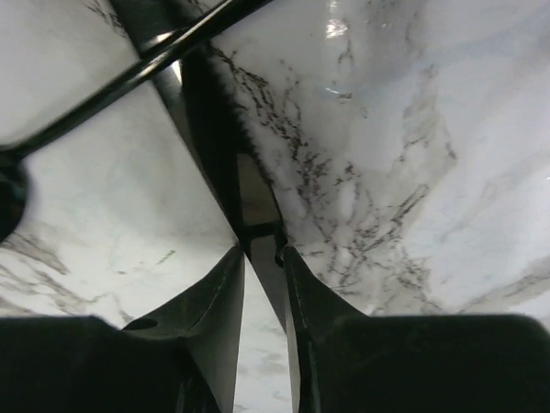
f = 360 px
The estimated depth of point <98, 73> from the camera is nine centimetres.
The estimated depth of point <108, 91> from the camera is ten centimetres.
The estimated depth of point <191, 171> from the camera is twelve centimetres.
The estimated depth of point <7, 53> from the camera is nine centimetres.
